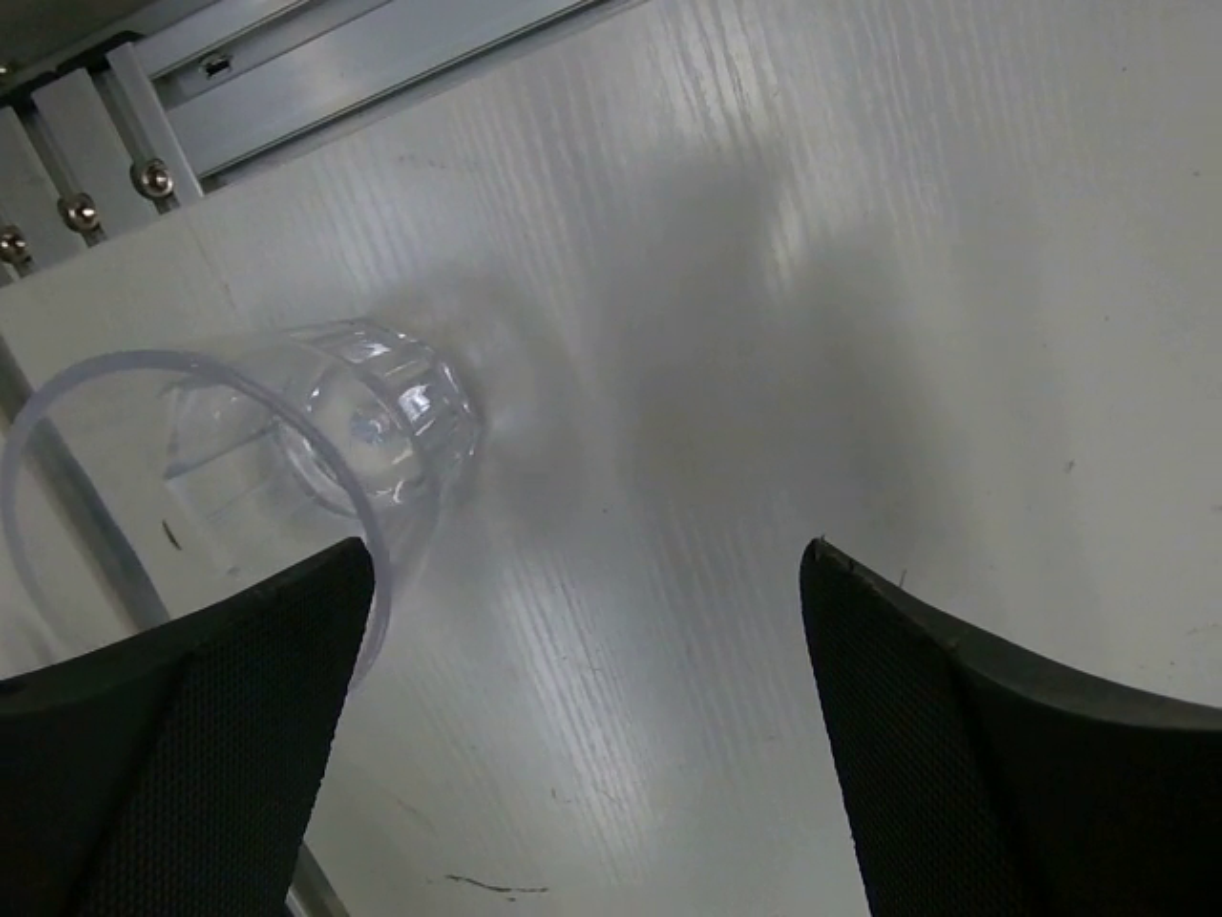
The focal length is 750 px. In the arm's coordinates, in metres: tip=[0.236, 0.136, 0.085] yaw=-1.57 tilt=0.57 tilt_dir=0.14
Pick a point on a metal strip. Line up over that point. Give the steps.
Metal strip: pixel (90, 151)
Spot straight below the gripper: (615, 441)
Error right in the picture ≈ -0.165 m
Error up in the picture ≈ 0.081 m
Picture right, in the arm's axes = (cos(yaw), sin(yaw)) = (cos(-1.57), sin(-1.57)) = (0.001, -1.000)
Picture up, in the arm's axes = (-sin(yaw), cos(yaw)) = (1.000, 0.001)
Move = error right × picture right + error up × picture up = -0.165 × (0.001, -1.000) + 0.081 × (1.000, 0.001) = (0.081, 0.165) m
Target = tip + move = (0.236, 0.136) + (0.081, 0.165) = (0.317, 0.301) m
Length of the move = √(0.081² + 0.165²) = 0.184 m
Lined up before moving (within 0.02 m)? 0.184 ≥ 0.02, so no
